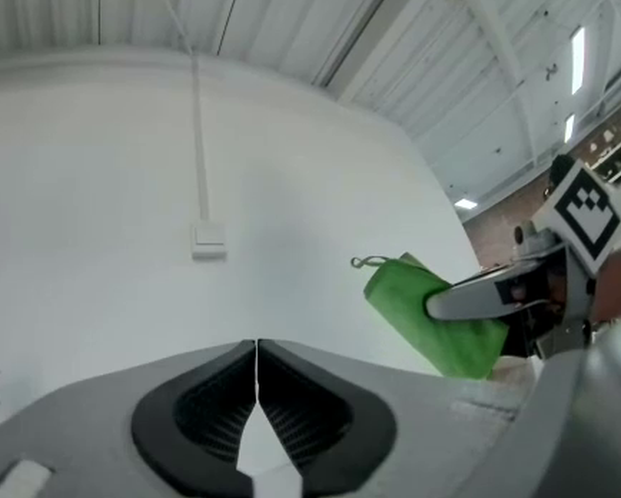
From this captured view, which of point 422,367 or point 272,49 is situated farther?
point 272,49

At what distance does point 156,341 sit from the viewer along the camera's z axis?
1.189 ft

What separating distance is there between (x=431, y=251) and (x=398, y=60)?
148.3 cm

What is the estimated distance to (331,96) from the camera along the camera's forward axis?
1431 millimetres

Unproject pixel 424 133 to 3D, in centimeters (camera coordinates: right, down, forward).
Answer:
(141.0, -132.3, 235.3)

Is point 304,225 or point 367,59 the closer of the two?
point 304,225

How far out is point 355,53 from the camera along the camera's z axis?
1.189 meters

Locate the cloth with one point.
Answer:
(407, 304)

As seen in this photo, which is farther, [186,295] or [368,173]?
[368,173]

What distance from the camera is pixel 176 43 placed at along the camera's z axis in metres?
0.764

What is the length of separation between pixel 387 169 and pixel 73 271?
1512 mm

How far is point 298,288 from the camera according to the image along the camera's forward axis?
61.1 centimetres

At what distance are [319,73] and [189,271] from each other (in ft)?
5.370

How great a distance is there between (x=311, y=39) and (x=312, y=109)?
1.719 feet

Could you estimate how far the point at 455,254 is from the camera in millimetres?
1384

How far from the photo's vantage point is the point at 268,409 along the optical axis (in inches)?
3.88

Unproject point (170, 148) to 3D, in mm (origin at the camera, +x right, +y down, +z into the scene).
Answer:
(-429, -323, 546)

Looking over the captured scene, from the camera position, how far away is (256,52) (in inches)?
40.56
